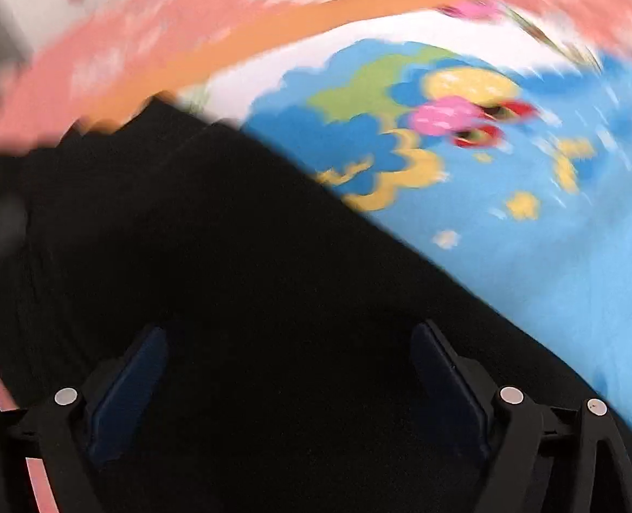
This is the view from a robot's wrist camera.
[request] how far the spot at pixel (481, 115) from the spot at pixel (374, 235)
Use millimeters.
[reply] 137mm
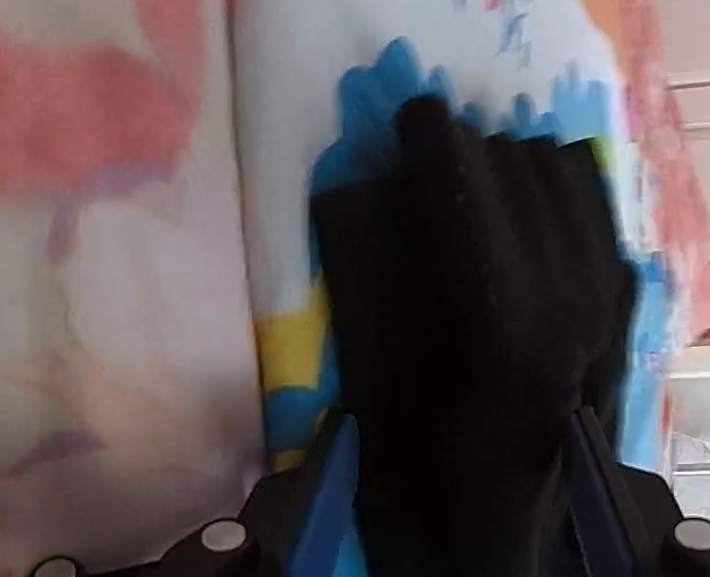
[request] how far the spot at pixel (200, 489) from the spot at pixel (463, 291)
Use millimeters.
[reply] 68mm
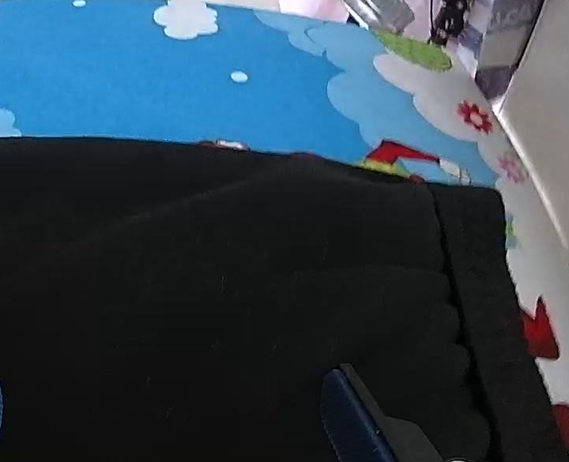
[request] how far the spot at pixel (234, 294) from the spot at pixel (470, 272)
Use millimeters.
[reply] 106mm
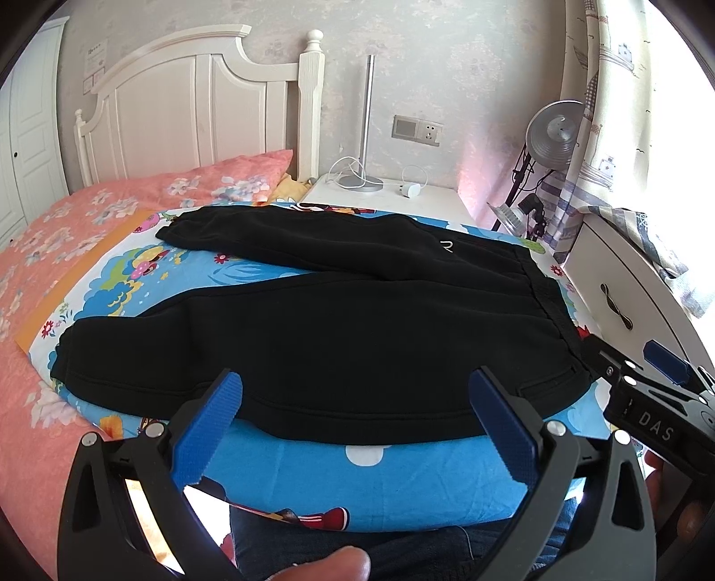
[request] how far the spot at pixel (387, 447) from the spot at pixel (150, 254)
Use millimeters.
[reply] 594mm
